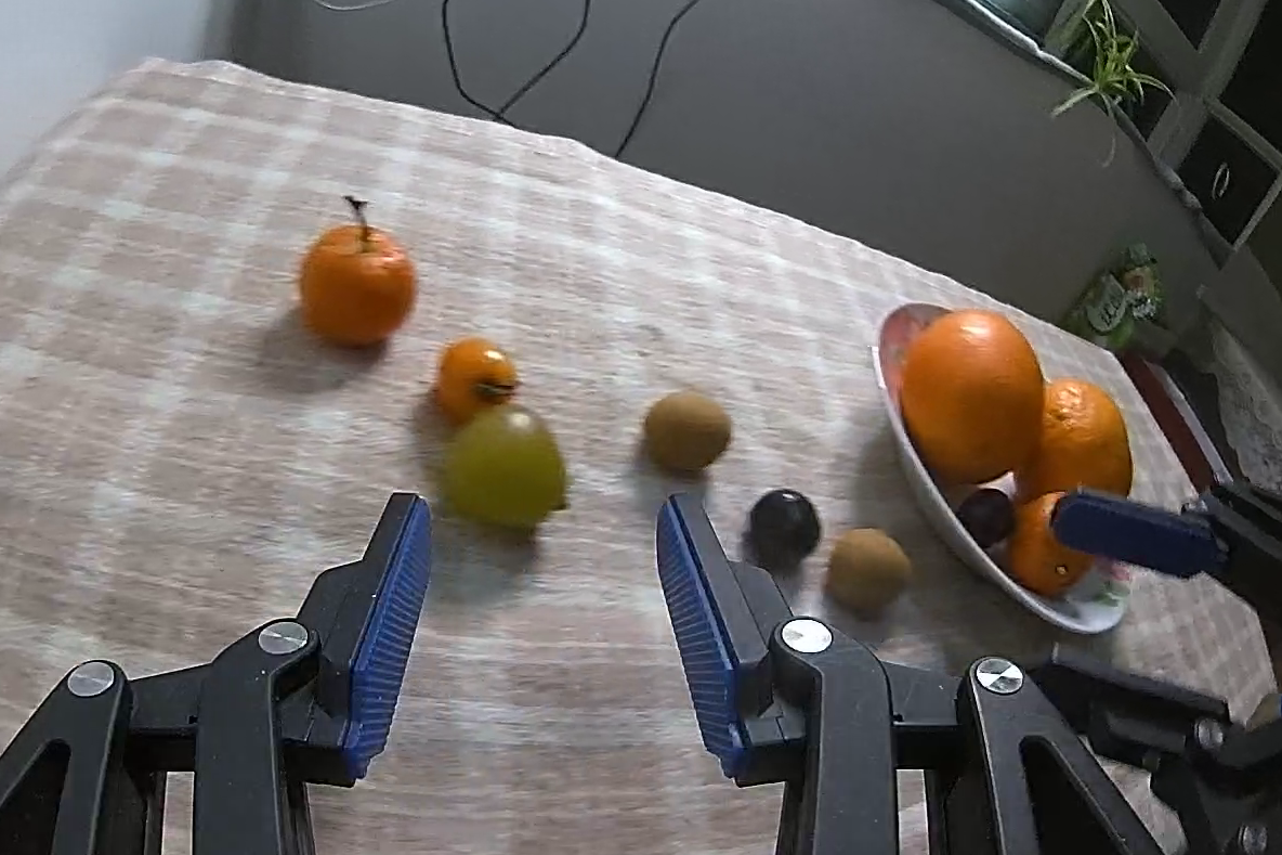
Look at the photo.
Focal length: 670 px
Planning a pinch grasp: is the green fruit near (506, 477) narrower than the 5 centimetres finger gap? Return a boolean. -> True
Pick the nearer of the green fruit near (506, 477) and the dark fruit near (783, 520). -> The green fruit.
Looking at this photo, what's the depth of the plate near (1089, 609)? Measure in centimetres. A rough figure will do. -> 18 centimetres.
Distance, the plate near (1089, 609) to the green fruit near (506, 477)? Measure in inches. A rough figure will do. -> 9 inches.
